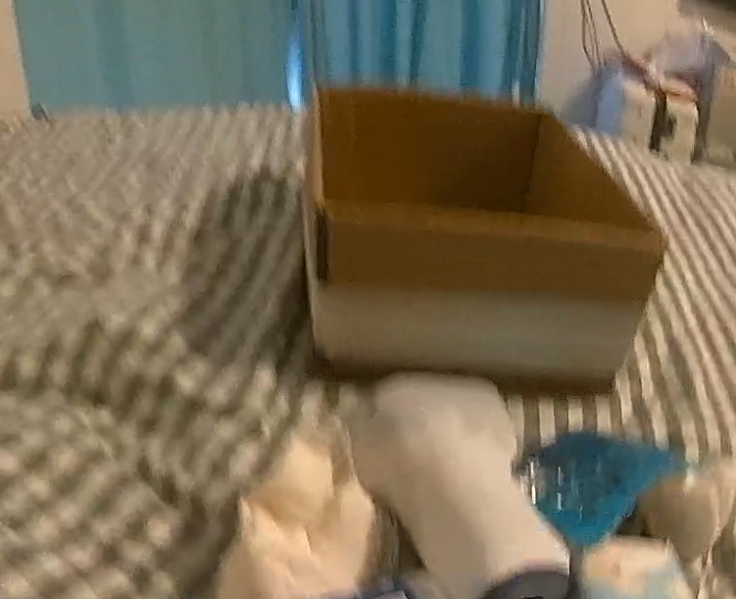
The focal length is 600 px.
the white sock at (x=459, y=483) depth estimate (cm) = 20.8
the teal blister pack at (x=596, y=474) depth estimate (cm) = 26.3
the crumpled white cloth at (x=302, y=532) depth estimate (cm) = 21.0
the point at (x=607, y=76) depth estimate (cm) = 192.2
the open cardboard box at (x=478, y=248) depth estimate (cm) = 27.9
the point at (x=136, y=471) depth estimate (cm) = 26.2
